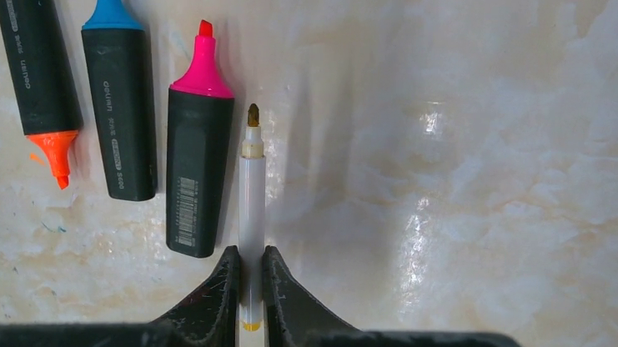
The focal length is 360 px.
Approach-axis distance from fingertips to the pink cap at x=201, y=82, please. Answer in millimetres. 45 millimetres or so.
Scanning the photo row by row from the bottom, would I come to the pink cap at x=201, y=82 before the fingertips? No.
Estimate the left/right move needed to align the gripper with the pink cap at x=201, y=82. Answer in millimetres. It comes to 20 millimetres to the left.
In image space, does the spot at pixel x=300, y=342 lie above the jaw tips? No.
